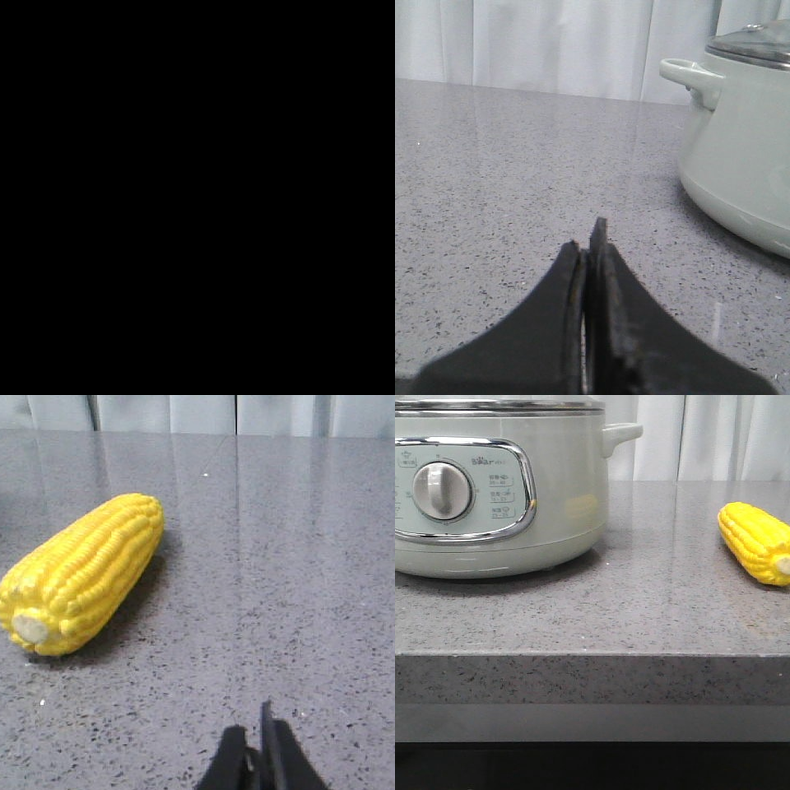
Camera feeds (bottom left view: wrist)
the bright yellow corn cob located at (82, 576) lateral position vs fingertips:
8.4 centimetres to the left.
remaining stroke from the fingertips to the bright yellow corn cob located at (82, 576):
15.2 centimetres.
